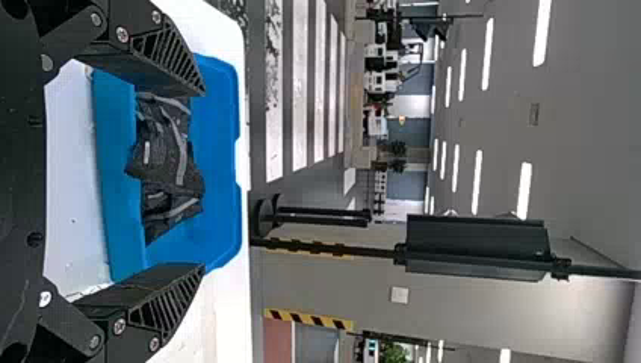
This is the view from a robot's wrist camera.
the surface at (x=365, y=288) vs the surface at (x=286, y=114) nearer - the surface at (x=365, y=288)
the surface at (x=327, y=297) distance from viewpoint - 2.70 metres
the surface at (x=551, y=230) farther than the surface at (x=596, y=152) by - 0.67 metres
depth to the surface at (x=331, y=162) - 5.62 metres
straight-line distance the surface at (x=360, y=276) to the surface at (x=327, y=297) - 0.34 metres
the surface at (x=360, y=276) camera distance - 2.61 metres
